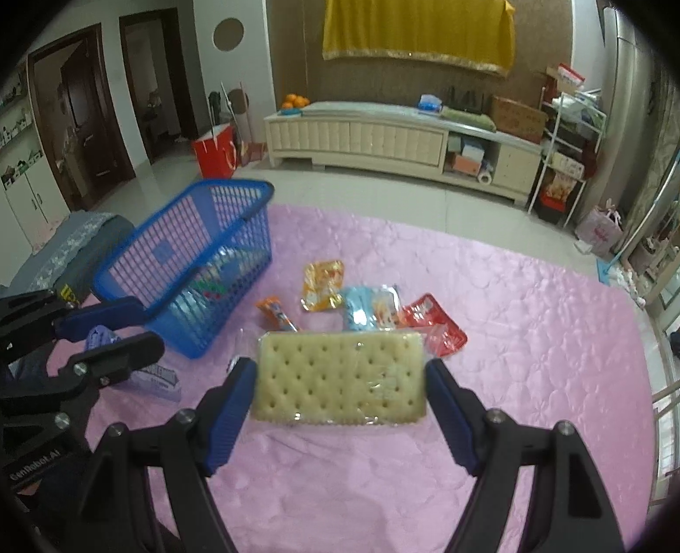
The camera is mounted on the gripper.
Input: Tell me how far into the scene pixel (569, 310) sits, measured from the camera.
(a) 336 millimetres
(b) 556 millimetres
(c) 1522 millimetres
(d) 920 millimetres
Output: (a) 336 millimetres
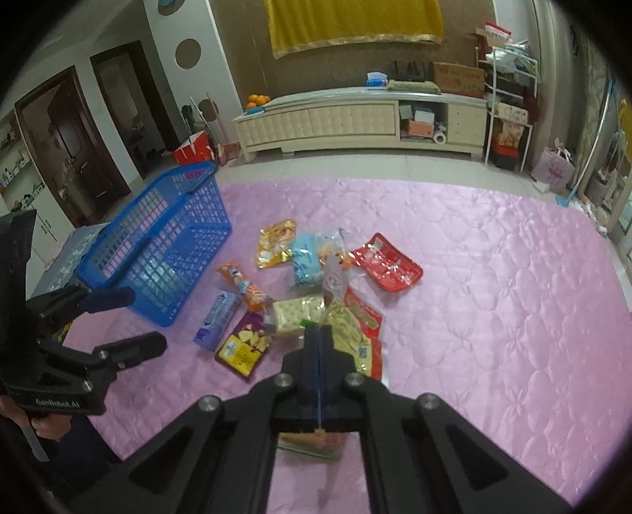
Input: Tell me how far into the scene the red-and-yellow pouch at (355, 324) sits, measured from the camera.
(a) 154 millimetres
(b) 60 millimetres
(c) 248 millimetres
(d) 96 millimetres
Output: (a) 154 millimetres
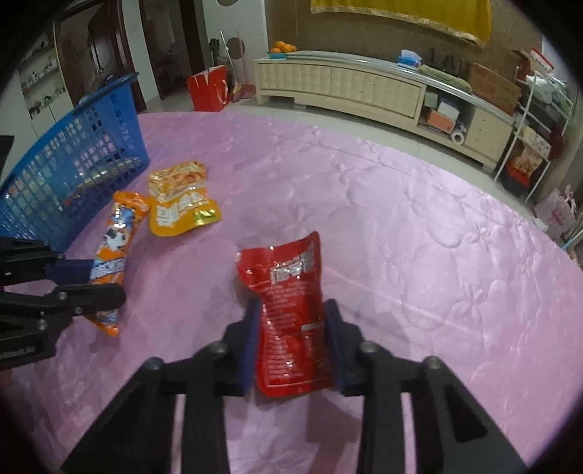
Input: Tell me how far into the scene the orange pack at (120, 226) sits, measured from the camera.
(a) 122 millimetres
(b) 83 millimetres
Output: (a) 122 millimetres
